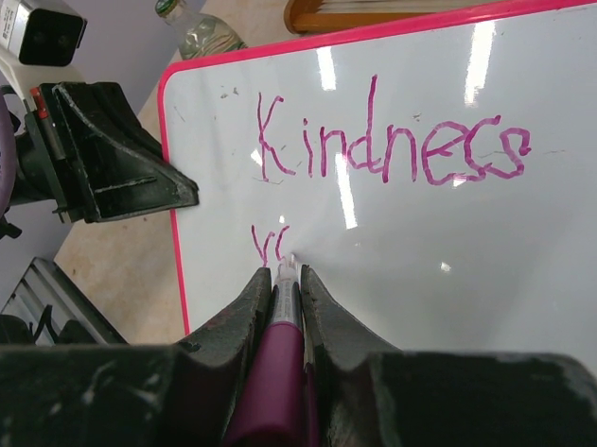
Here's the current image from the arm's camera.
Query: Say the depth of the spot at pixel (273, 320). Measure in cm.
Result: 10.1 cm
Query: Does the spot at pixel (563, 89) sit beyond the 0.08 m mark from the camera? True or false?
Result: true
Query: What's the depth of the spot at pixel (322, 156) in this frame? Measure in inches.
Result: 7.7 in
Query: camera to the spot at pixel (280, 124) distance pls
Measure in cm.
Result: 20.6 cm
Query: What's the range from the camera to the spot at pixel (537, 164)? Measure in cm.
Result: 13.8 cm
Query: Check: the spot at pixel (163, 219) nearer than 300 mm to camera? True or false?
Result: false
